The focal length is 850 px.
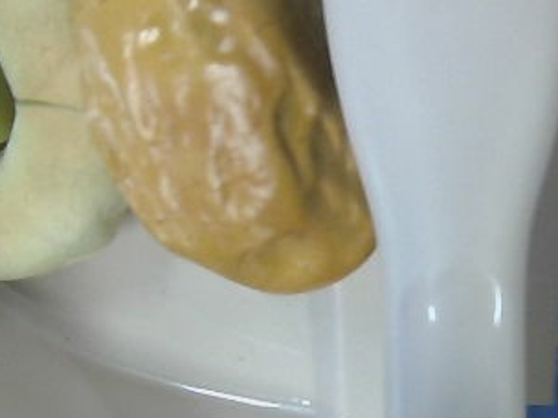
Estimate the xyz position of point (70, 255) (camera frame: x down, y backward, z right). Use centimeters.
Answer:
(1.4, -25.2, -5.9)

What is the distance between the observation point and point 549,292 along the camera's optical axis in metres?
0.264

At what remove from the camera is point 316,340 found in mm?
274

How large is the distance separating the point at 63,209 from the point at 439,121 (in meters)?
0.141

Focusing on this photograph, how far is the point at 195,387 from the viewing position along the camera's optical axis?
11.48 inches

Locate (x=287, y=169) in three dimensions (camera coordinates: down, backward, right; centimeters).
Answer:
(-0.8, -18.4, 0.2)

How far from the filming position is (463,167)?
0.127 m

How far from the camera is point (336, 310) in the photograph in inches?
10.49

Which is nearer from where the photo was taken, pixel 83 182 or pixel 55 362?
pixel 83 182

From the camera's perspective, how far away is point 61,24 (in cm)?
22.4

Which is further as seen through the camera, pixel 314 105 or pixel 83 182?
pixel 83 182

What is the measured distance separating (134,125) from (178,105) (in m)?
0.013

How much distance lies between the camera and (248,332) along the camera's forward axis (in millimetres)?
279

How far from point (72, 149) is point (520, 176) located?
13.8 cm

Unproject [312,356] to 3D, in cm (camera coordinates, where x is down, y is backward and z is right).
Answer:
(4.8, -27.7, 1.1)

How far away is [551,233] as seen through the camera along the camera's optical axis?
256mm

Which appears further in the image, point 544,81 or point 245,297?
point 245,297

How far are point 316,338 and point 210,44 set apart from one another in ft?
0.405

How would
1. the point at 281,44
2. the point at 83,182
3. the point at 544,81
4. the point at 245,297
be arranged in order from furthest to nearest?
the point at 245,297
the point at 83,182
the point at 281,44
the point at 544,81

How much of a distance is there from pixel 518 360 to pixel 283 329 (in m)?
0.149

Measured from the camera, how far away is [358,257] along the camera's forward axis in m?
0.197

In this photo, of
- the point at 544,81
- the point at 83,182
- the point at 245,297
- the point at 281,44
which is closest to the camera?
the point at 544,81
